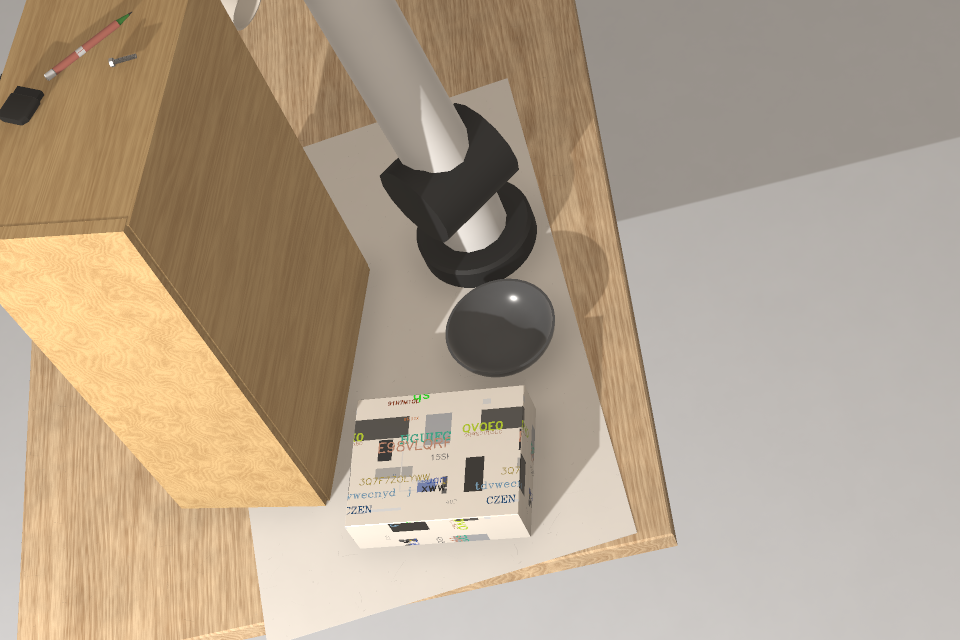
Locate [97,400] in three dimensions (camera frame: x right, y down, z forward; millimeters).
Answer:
(-391, 82, 1813)

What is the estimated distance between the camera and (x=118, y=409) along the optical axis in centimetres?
182.5

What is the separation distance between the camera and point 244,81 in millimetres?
1795

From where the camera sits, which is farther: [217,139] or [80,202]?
[217,139]

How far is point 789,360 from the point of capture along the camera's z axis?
2.69m

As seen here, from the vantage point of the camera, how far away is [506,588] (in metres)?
2.61

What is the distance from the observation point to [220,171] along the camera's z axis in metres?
1.73

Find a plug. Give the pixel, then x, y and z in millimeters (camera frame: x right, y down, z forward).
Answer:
(21, 105), at (-425, -199, 1643)

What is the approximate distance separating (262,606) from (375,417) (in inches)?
9.36

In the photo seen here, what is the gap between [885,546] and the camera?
2493mm

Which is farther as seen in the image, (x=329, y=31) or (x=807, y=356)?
(x=807, y=356)

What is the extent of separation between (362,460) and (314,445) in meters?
0.06

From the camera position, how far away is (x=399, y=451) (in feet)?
6.28

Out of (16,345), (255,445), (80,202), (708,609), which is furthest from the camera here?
(16,345)

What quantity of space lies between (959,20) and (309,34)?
118.8 centimetres

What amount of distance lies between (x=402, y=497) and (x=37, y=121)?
1.809 feet

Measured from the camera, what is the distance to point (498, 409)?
191.1 cm

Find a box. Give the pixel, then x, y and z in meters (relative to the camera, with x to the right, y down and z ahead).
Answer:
(442, 468), at (-0.040, 0.158, 1.889)

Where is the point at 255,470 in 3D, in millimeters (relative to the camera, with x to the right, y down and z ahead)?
(-242, 162, 1911)
